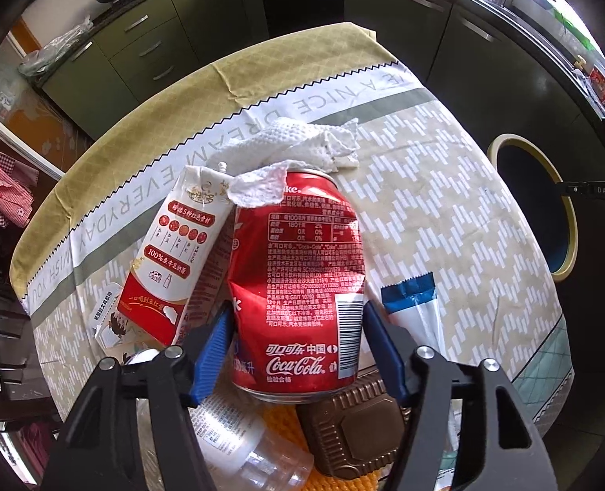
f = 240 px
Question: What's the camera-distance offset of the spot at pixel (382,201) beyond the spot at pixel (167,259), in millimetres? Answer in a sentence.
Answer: How much farther the spot at pixel (382,201) is than the spot at pixel (167,259) from the camera: 37 millimeters.

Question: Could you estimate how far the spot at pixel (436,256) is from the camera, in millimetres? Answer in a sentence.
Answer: From the viewpoint of this photo, the spot at pixel (436,256) is 159 millimeters away.

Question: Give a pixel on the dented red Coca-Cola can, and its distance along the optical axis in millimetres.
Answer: (297,287), 101 millimeters

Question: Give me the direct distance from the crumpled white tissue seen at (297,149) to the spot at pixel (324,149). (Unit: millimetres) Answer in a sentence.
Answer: In the real scene, the crumpled white tissue seen at (297,149) and the spot at pixel (324,149) are separated by 17 millimeters, point to point.

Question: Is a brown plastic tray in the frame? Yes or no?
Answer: Yes.

